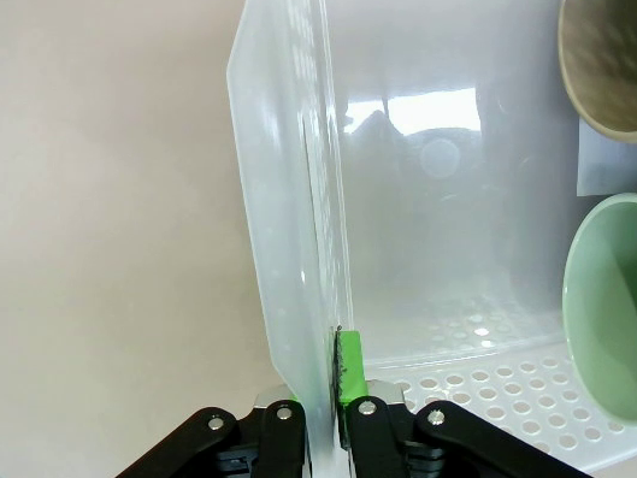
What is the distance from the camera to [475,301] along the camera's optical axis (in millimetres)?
209

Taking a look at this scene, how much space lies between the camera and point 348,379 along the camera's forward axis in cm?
11.7

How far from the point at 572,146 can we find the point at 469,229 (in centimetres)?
6.6

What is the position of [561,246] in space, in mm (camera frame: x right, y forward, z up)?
(123, 198, -4)

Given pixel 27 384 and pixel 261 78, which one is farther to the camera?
pixel 27 384

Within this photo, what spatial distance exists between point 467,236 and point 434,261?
0.066 ft

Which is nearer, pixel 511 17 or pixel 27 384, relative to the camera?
pixel 511 17

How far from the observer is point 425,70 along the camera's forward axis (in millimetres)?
172

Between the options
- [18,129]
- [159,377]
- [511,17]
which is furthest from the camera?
[159,377]

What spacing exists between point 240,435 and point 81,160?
0.161 metres

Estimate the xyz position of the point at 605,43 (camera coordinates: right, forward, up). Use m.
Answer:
(0.129, 0.151, 0.086)

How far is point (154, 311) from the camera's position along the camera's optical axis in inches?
8.51

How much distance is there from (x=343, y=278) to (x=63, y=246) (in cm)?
15.0

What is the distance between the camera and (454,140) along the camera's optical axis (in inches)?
7.14

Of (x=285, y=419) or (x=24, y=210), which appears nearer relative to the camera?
(x=285, y=419)

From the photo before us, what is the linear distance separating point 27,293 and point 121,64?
15.2 cm

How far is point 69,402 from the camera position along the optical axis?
9.91 inches

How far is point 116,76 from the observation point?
175mm

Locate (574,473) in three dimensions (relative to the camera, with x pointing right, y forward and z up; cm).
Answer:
(5.3, 7.0, -4.9)

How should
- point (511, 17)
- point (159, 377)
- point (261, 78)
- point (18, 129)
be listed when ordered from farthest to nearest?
point (159, 377), point (18, 129), point (511, 17), point (261, 78)

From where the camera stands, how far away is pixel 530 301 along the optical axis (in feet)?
0.684

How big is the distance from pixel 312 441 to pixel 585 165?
0.177m

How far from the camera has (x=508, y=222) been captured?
0.635 ft
